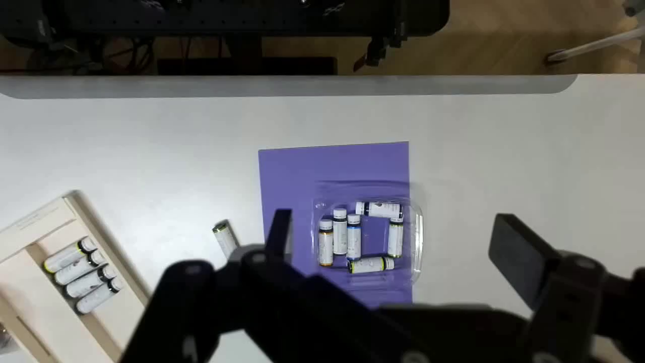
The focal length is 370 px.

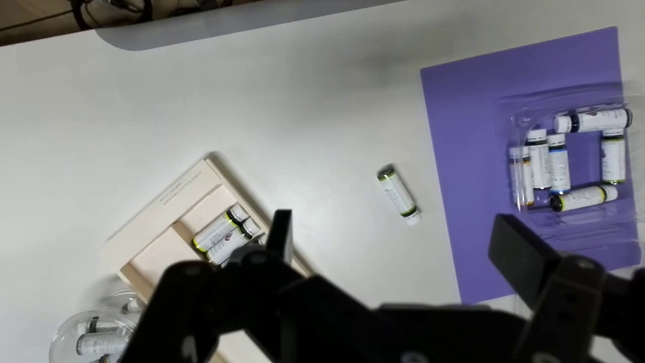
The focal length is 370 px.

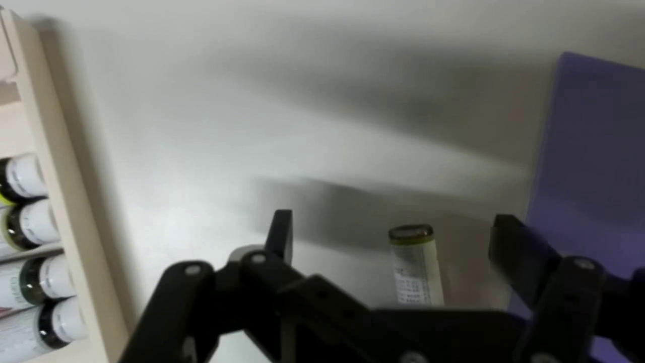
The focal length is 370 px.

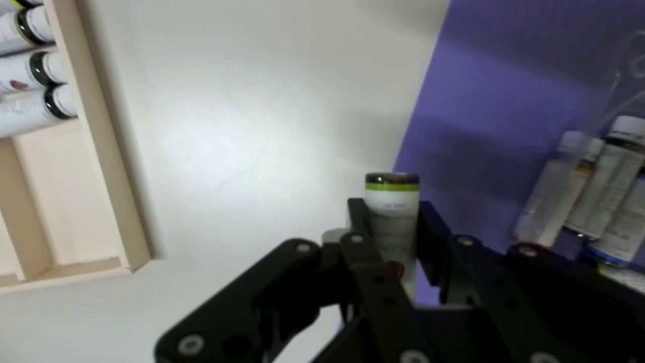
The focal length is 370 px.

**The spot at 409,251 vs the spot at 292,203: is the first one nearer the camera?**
yep

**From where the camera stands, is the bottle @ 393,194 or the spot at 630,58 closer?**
the bottle @ 393,194

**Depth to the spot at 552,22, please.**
23.2 cm

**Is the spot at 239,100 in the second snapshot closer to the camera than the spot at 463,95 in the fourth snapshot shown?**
nope

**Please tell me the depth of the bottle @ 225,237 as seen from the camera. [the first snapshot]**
61.0 cm

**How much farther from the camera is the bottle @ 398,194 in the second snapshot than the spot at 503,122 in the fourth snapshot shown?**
24.3 cm

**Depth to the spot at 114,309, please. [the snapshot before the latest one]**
19.8 cm

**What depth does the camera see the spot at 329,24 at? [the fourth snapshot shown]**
24.9 cm

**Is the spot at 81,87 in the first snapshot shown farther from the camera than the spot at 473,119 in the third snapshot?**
yep

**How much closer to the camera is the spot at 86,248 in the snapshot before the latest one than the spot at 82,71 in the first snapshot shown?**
41.2 cm

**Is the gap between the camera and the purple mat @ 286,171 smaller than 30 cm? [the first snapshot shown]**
nope

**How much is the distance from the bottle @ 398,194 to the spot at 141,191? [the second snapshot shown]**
33.5 cm

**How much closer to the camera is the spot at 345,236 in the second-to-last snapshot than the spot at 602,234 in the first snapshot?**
52.0 cm

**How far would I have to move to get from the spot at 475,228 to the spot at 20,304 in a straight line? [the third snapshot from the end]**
61.7 cm

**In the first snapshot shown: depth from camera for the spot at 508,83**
66.3 cm

